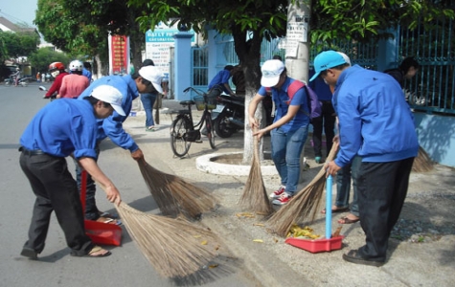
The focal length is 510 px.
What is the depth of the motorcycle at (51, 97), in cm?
882.0
